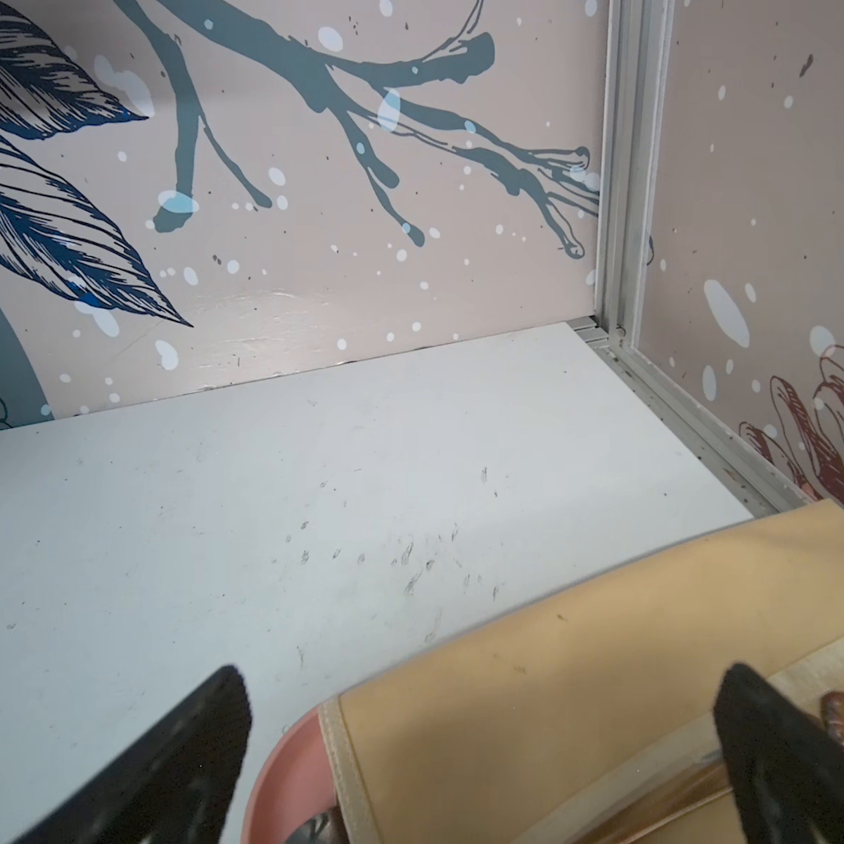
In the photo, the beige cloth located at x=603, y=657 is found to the right of the gripper.
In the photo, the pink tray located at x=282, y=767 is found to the left of the gripper.
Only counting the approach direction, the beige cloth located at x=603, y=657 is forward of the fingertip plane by 71 millimetres.
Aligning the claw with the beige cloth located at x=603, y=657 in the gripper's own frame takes 52 millimetres to the right and 82 millimetres down.
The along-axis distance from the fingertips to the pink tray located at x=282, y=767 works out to 40 millimetres.
